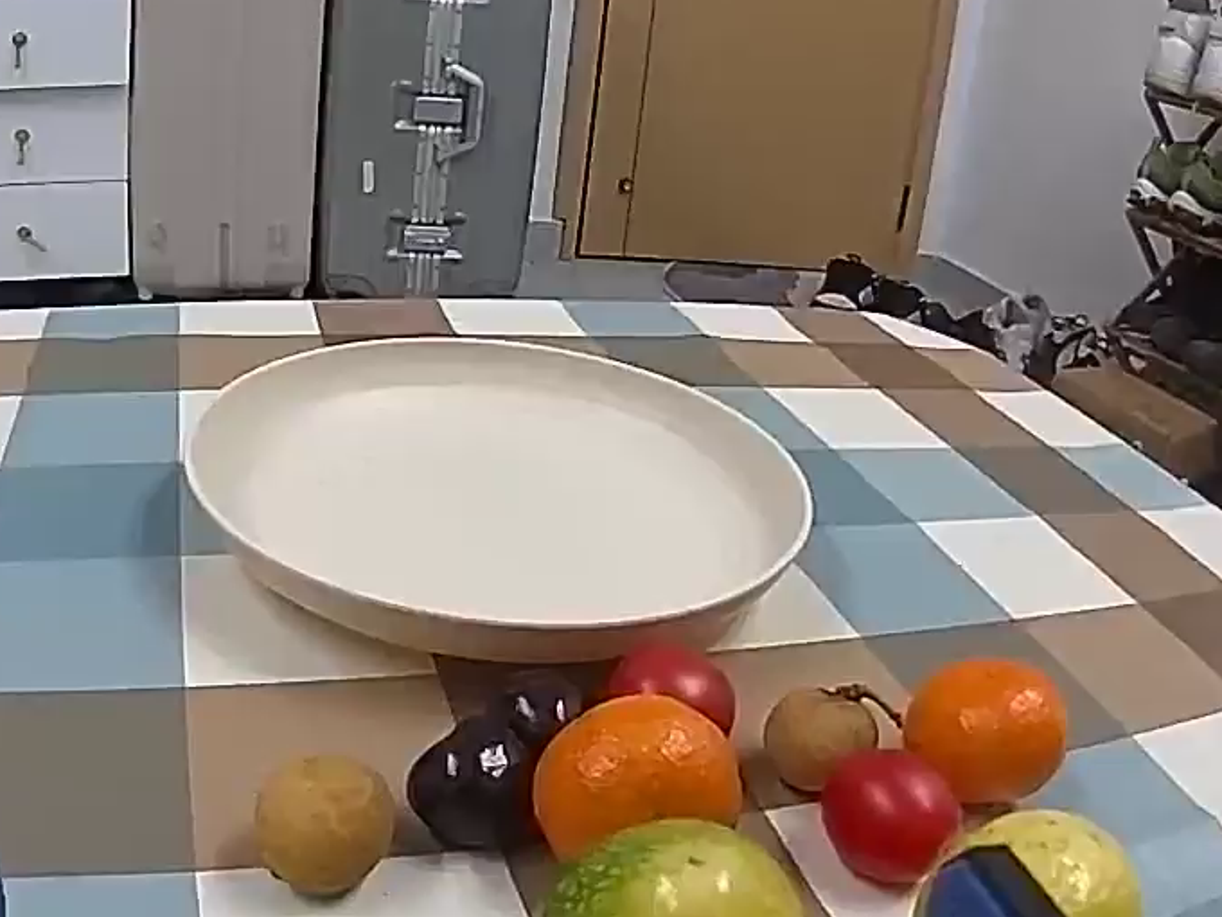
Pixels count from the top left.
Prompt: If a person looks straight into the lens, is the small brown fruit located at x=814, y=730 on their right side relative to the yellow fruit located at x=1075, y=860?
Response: yes

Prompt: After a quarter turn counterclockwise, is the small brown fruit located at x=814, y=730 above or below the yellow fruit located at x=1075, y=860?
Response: below

